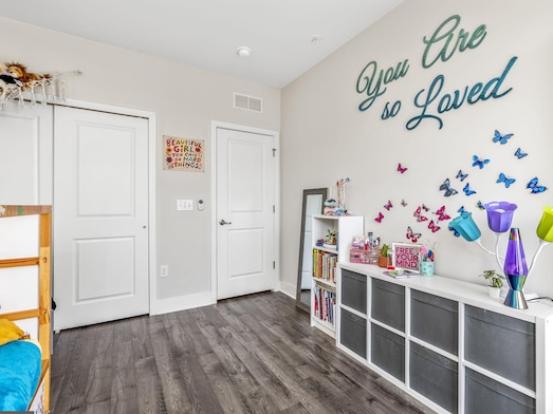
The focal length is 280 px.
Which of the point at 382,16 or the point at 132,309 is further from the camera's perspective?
the point at 132,309

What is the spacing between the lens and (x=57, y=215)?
2.62 m

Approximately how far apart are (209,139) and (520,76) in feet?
8.94

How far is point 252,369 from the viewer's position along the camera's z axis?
6.30 feet

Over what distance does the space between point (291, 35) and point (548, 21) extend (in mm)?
1819

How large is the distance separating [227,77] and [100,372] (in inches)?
118

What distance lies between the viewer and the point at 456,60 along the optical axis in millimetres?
1682

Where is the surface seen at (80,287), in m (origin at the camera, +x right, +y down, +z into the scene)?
(-1.76, 0.74, 2.71)

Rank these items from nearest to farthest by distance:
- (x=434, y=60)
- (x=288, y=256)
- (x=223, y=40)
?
(x=434, y=60) → (x=223, y=40) → (x=288, y=256)

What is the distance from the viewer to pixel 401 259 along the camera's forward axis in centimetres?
194

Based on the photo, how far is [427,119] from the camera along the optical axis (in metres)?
1.85

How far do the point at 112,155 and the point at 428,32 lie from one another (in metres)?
2.85

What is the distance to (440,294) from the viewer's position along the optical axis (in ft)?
4.72

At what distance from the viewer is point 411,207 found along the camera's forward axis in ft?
6.38

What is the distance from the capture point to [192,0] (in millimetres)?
2157

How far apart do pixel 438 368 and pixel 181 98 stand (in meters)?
3.22

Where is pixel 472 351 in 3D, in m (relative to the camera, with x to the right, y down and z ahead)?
(0.97, 0.71, 1.30)

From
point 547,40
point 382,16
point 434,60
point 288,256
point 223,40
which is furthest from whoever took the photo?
point 288,256

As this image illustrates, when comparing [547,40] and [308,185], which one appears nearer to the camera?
[547,40]

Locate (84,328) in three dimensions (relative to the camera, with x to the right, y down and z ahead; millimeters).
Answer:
(-1716, 1103, 2680)

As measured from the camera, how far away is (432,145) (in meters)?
1.81

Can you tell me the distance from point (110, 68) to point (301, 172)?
6.92ft
